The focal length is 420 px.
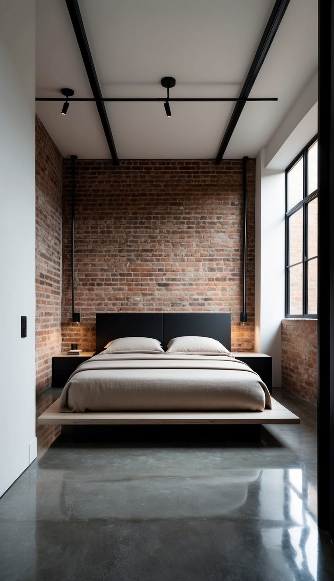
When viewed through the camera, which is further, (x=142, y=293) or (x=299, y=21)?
(x=142, y=293)

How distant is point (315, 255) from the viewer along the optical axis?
4898 millimetres

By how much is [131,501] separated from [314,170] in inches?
165

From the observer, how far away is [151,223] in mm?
6250

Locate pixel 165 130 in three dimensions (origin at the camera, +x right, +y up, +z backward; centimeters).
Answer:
(-2, 201, -529)

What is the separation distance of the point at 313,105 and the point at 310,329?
93.1 inches

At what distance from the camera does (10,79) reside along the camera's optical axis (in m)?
2.47

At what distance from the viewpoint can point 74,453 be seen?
307 centimetres

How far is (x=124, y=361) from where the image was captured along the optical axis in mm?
4207

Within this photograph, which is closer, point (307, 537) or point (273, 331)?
point (307, 537)

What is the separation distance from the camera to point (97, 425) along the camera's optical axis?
132 inches

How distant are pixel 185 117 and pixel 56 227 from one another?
92.7 inches

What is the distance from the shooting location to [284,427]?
12.5 feet

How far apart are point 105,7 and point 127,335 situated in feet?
12.9

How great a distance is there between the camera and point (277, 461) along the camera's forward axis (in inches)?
115

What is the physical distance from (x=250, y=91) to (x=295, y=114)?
1.95 ft

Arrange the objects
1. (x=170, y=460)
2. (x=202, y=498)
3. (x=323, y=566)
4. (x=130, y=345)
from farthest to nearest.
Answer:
(x=130, y=345)
(x=170, y=460)
(x=202, y=498)
(x=323, y=566)

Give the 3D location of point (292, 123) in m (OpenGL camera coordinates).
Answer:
(1.40, 1.87, -4.70)

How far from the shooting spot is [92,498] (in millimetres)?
2322

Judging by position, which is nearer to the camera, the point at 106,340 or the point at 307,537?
the point at 307,537

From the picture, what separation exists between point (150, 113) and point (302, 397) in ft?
12.3

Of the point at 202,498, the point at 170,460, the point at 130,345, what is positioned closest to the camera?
the point at 202,498

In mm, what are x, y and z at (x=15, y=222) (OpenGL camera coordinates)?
(-923, 410, -2539)
